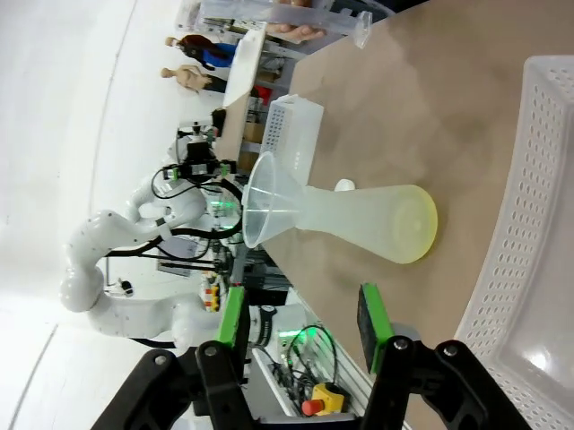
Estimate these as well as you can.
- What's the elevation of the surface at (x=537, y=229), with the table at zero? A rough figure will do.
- 22 millimeters
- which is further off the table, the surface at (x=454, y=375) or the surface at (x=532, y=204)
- The surface at (x=454, y=375)
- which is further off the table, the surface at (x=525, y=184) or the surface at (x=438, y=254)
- The surface at (x=525, y=184)
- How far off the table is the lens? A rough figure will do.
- 309 millimeters
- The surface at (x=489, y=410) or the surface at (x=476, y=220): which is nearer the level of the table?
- The surface at (x=476, y=220)
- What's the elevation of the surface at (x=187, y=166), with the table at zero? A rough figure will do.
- 279 millimeters
